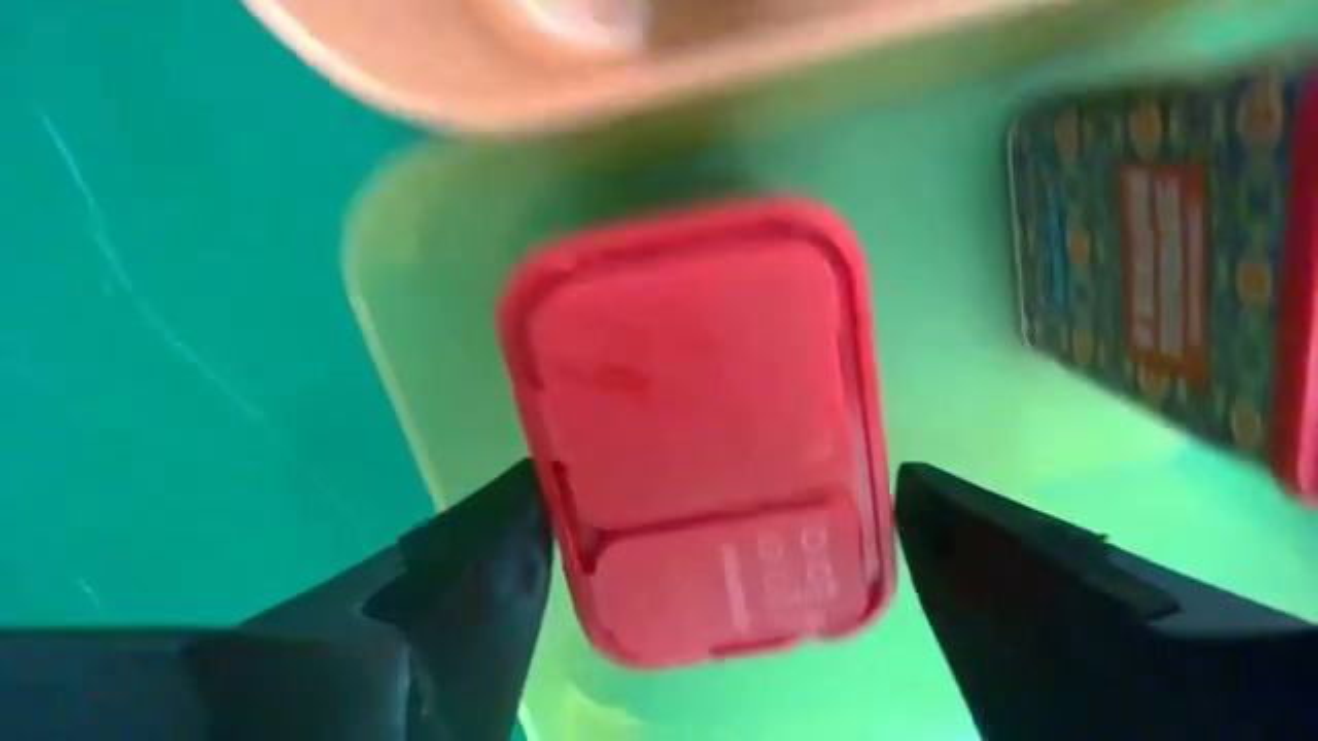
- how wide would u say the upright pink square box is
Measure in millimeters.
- ~46mm
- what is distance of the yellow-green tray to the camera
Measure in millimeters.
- ~165mm
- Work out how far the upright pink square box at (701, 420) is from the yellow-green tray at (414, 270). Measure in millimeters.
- ~107mm
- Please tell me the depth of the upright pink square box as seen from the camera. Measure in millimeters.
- ~88mm
